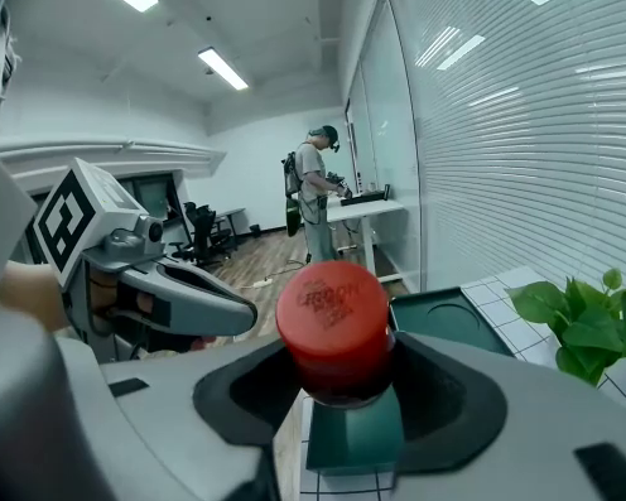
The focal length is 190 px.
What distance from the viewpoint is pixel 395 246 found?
1.799 m

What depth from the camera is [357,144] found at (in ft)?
8.989

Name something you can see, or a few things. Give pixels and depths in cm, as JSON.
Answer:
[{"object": "small bottle", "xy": [335, 313], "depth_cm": 7.6}]

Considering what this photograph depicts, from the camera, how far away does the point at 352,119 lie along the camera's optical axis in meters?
2.751

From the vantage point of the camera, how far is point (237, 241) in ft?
14.618

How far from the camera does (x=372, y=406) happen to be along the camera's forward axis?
221mm

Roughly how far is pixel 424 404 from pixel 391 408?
21.0cm

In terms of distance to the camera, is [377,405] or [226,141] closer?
[377,405]

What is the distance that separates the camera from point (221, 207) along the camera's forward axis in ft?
14.147

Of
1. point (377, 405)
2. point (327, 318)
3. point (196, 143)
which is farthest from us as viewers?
point (196, 143)

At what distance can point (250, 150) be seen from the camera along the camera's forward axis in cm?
385.7

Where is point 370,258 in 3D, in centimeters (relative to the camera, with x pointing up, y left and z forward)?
(-7.0, -50.4, 163.1)

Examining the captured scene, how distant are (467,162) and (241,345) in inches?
34.71

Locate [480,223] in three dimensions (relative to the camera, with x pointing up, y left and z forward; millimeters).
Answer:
(99, -643, 563)

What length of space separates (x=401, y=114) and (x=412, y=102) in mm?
165

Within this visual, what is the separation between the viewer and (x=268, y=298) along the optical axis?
2034mm

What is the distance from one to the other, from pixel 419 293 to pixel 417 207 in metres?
1.026

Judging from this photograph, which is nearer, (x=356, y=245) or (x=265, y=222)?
(x=356, y=245)
